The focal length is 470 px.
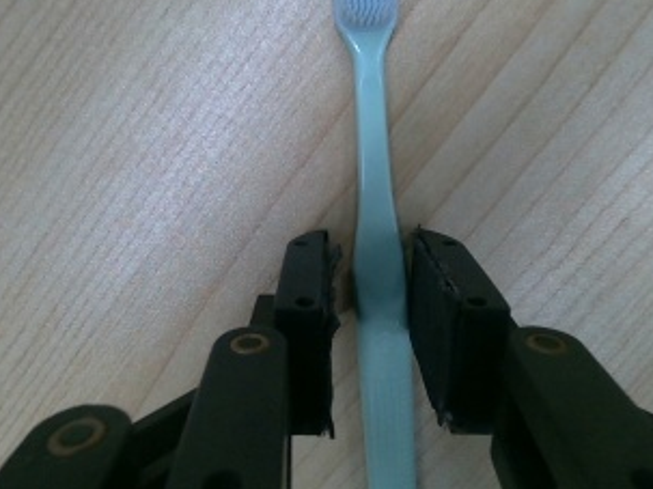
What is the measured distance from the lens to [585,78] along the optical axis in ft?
0.317

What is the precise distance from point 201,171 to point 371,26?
0.047 m

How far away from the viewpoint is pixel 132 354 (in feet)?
0.384

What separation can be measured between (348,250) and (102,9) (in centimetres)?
7.1

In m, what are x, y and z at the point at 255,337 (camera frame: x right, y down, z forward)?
(-0.011, 0.014, 0.069)

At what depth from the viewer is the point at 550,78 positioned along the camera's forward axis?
97mm

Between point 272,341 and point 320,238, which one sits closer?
point 272,341

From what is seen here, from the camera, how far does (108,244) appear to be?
0.109 meters

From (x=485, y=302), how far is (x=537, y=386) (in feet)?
0.047

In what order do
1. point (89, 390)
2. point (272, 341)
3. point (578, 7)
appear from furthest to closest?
point (89, 390) > point (578, 7) > point (272, 341)

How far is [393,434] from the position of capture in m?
0.118

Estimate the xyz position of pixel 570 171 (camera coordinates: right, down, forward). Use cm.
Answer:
(5.3, -1.6, 10.2)

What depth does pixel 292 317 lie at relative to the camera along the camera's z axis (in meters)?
0.071

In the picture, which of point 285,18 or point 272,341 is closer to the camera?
point 272,341

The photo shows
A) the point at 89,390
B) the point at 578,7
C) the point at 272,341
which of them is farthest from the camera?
the point at 89,390

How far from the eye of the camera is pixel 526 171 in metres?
0.102

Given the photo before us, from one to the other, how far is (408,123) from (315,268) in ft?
0.134

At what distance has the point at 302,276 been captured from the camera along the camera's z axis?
0.255 feet

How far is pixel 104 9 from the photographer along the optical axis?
0.095 m

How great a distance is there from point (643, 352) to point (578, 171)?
5.0 centimetres

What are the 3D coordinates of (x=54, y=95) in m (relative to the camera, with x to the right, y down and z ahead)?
(-0.058, -0.032, 0.100)
